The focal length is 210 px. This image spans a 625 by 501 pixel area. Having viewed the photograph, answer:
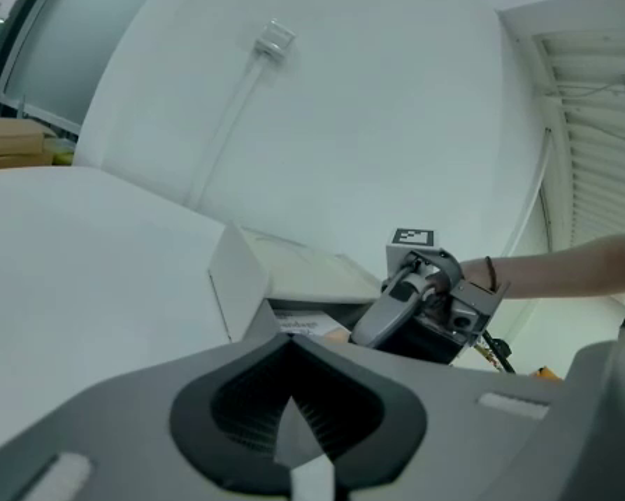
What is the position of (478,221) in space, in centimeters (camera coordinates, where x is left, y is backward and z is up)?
(-94.0, -103.4, 14.1)

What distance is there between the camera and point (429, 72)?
583 mm

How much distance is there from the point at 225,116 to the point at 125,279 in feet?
1.501

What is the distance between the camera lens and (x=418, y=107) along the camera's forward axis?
0.627 metres

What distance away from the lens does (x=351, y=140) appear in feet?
1.956

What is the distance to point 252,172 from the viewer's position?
537 mm

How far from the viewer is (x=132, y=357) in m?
0.143

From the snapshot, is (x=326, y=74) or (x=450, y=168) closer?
(x=326, y=74)

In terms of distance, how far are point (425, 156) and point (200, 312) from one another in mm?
868

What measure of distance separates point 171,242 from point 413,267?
0.370 m

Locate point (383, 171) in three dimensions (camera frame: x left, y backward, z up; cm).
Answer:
(-24.9, -68.0, 26.7)

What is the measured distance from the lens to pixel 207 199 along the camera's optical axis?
52.1cm

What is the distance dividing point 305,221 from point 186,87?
0.506 m

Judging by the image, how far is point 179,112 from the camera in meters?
0.402

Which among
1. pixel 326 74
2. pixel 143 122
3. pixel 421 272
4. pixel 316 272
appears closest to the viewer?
pixel 421 272

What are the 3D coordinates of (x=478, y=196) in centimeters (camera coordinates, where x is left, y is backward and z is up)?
(-88.4, -95.1, 26.3)

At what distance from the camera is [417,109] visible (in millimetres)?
629

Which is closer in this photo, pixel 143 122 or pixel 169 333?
pixel 169 333

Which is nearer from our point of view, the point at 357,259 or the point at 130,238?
the point at 130,238

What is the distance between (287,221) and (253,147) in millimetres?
238

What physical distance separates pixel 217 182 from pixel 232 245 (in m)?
0.343

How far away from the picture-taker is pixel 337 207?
672 millimetres

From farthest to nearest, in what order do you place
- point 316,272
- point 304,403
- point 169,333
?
point 316,272 → point 169,333 → point 304,403
